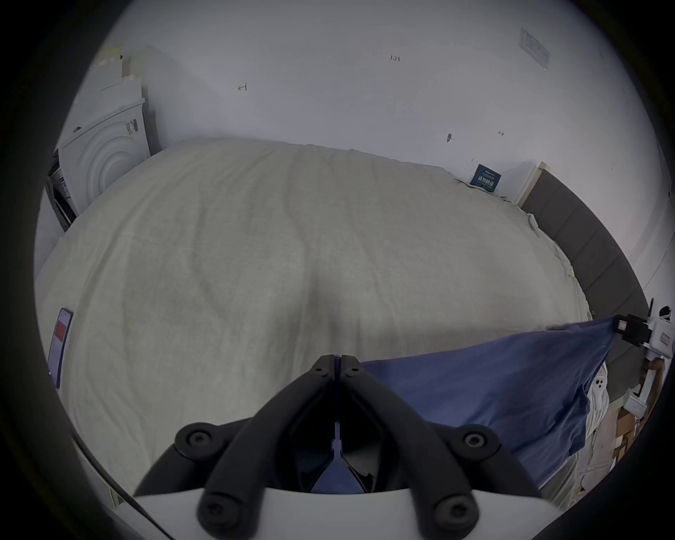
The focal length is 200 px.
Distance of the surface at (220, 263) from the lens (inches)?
10.8
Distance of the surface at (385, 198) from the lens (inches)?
18.8
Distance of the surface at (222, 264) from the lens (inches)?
10.7
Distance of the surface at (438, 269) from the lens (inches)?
13.5
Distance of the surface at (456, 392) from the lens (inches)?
7.7
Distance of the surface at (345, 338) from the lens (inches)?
9.4
